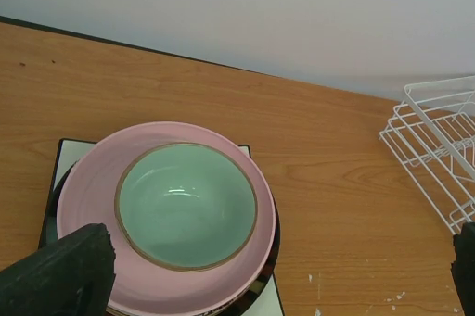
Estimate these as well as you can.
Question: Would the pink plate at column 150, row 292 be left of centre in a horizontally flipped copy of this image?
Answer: no

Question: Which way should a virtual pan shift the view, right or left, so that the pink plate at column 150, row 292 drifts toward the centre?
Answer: left

